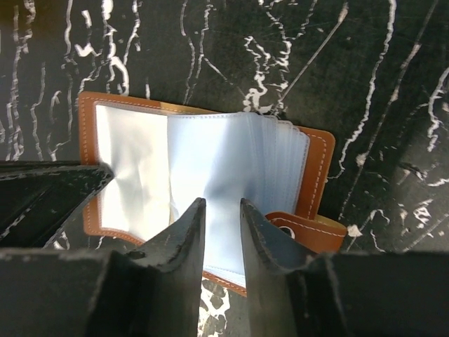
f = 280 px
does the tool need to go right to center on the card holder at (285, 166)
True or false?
true
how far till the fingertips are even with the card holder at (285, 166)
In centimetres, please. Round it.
1 cm.
